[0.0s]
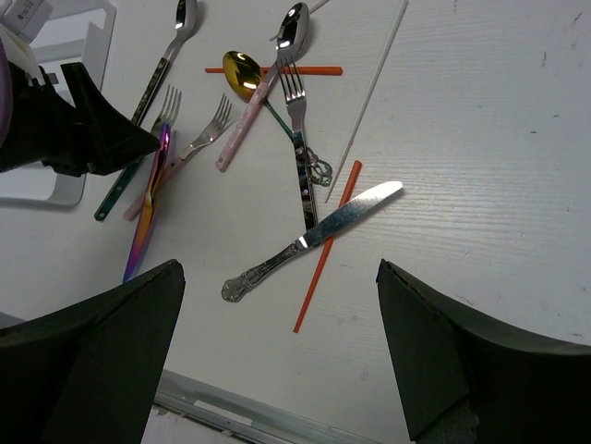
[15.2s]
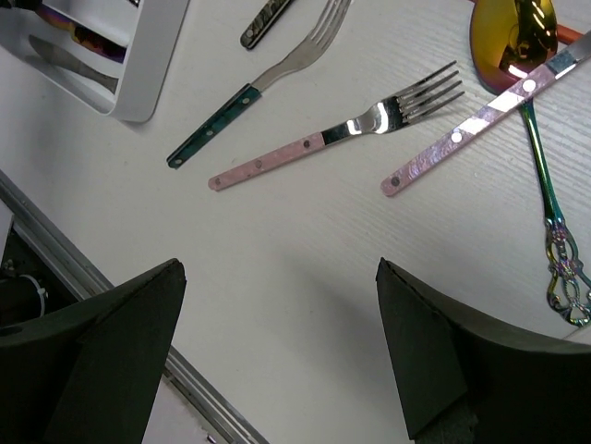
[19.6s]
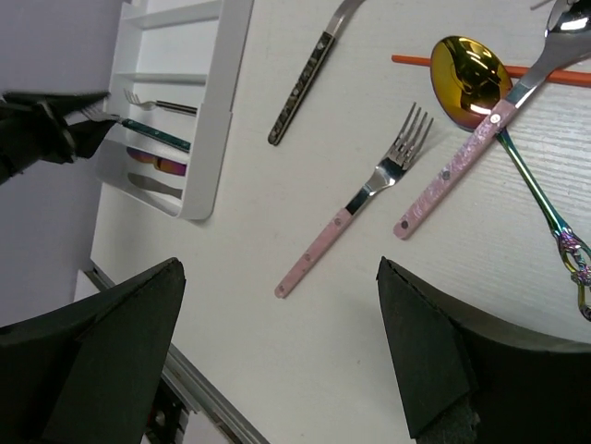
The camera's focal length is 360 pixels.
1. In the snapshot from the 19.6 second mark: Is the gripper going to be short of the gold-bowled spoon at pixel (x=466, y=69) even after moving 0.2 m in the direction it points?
no
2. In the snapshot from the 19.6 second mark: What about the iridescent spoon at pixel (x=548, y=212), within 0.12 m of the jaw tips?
no
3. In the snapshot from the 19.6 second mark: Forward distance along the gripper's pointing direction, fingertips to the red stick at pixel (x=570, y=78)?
0.123 m
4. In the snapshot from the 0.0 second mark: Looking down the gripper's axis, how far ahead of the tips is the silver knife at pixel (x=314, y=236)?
0.148 m
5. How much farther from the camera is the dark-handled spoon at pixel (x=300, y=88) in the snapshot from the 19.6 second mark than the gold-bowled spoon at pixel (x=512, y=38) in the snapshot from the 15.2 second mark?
0.146 m
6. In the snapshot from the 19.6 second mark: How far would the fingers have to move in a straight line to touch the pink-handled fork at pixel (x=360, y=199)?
0.170 m
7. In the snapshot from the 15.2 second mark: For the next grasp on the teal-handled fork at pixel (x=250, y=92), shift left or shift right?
left
